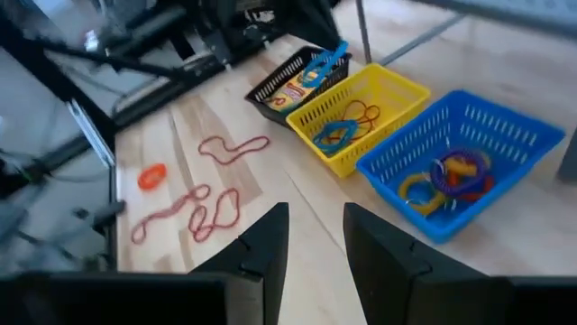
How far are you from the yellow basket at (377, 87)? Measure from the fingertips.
14.4 inches
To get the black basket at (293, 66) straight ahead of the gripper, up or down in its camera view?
up
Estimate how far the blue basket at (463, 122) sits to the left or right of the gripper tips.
right: 7.5 inches
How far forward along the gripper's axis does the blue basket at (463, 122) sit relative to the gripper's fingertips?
9.4 inches
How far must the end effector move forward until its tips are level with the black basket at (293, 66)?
17.6 inches
